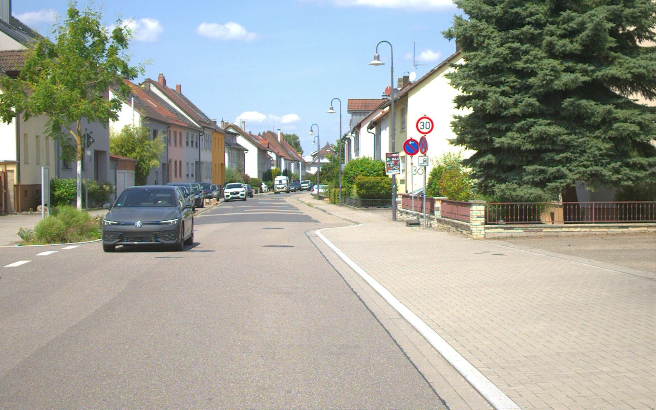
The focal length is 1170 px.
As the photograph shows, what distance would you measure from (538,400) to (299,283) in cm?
998

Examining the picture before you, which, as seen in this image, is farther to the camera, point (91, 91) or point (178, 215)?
point (91, 91)

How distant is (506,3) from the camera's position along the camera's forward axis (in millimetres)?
31567

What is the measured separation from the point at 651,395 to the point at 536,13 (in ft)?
76.9

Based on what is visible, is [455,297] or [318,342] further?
[455,297]

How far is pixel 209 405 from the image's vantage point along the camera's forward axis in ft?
26.7

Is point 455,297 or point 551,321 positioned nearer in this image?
point 551,321

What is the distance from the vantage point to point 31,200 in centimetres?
5392

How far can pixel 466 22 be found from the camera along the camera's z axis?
3245 centimetres

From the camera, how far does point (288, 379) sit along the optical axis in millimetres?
9080

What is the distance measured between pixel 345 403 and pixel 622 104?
80.1 ft

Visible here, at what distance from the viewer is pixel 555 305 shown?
14.0 meters

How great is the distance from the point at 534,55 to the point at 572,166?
3.04 m

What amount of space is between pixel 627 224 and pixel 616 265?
10845 mm

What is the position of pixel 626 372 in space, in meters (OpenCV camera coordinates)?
(2.37, 1.35, 9.23)

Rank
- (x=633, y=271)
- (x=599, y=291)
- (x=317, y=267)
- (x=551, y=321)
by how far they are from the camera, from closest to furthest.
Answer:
1. (x=551, y=321)
2. (x=599, y=291)
3. (x=633, y=271)
4. (x=317, y=267)

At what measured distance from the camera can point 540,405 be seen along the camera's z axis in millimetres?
8079

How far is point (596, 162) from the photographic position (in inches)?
1200

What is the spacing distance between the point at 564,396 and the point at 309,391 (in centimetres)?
186

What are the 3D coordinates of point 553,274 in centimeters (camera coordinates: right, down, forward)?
(356, 115, 1829)

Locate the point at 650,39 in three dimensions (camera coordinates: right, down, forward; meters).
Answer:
(9.33, -4.62, 33.67)

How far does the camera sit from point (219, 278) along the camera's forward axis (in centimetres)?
1881

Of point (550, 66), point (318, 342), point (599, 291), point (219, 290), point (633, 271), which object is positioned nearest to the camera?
point (318, 342)
